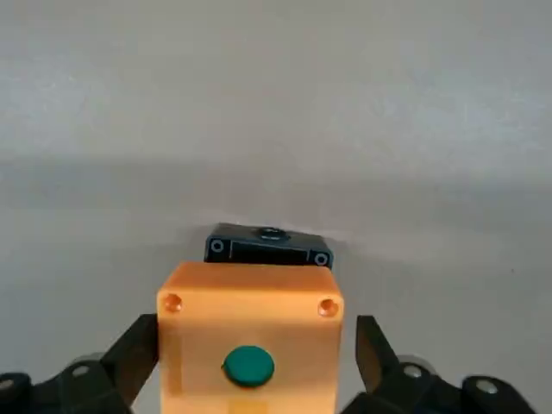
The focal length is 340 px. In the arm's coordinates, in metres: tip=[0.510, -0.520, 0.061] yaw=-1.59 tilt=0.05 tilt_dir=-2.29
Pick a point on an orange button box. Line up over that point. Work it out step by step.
Orange button box: at (251, 340)
Spot straight below the gripper: (259, 320)
Error right in the image ~ -0.003 m
Error up in the image ~ 0.003 m
Image right, in the arm's axes = (cos(yaw), sin(yaw)) = (cos(-1.59), sin(-1.59)) = (-0.019, -1.000)
Image up, in the arm's axes = (-sin(yaw), cos(yaw)) = (1.000, -0.019)
Move = error right * image right + error up * image up = -0.003 * (-0.019, -1.000) + 0.003 * (1.000, -0.019) = (0.003, 0.003) m
Target = tip + move = (0.510, -0.520) + (0.003, 0.003) = (0.513, -0.517) m
Distance to move = sqrt(0.003**2 + 0.003**2) = 0.004 m
Lined up to begin with (within 0.02 m)? 0.004 < 0.02, so yes
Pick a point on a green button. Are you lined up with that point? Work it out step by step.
Green button: at (249, 366)
Spot straight below the gripper: (259, 320)
Error right in the image ~ -0.004 m
Error up in the image ~ -0.008 m
Image right, in the arm's axes = (cos(yaw), sin(yaw)) = (cos(-1.59), sin(-1.59)) = (-0.019, -1.000)
Image up, in the arm's axes = (-sin(yaw), cos(yaw)) = (1.000, -0.019)
Move = error right * image right + error up * image up = -0.004 * (-0.019, -1.000) + (-0.008) * (1.000, -0.019) = (-0.008, 0.004) m
Target = tip + move = (0.510, -0.520) + (-0.008, 0.004) = (0.502, -0.516) m
Distance to move = sqrt((-0.008)**2 + 0.004**2) = 0.009 m
Lined up (within 0.02 m)? 0.009 < 0.02, so yes
